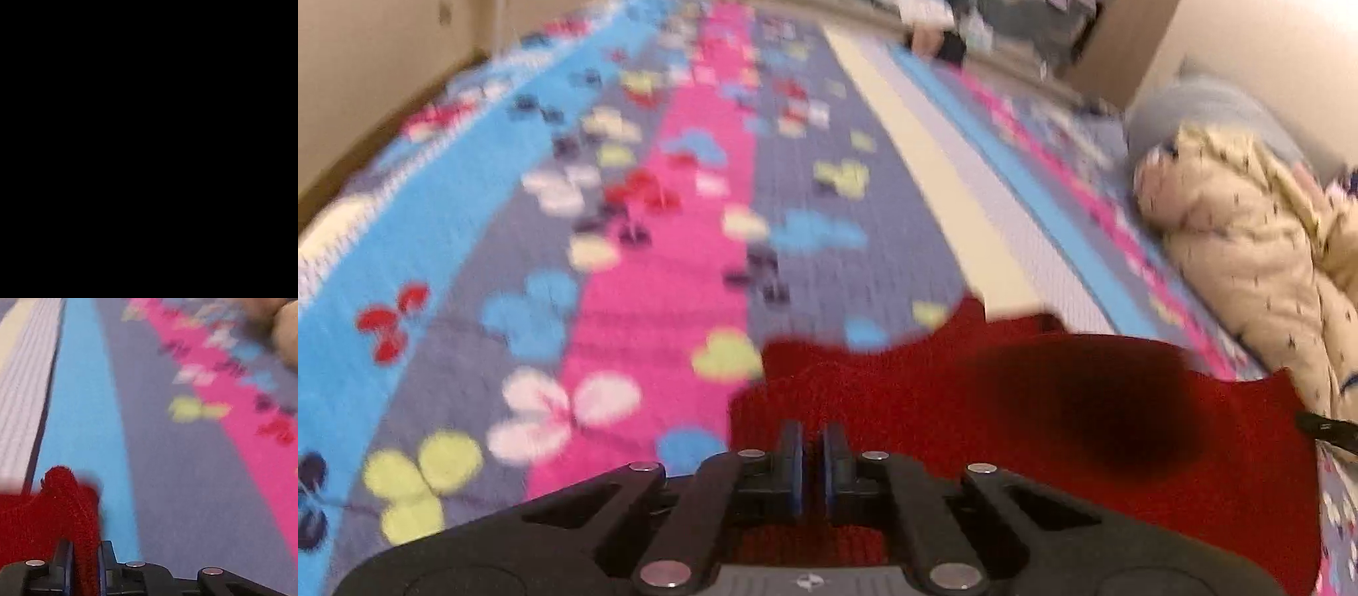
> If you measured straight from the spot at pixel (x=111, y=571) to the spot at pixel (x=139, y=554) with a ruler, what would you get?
Looks like 0.180 m.
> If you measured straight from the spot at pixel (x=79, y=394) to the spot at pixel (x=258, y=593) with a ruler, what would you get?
Looks like 0.473 m.
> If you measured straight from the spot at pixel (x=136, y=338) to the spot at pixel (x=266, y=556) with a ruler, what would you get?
Looks like 0.579 m.
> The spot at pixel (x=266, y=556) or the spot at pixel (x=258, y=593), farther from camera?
The spot at pixel (x=266, y=556) sits farther back.
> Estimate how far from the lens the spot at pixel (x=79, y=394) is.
I'd estimate 0.520 m.
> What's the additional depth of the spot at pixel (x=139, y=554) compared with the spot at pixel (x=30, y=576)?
0.185 m.
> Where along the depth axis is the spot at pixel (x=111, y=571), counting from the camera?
Approximately 0.100 m.
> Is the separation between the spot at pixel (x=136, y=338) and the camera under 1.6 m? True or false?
true
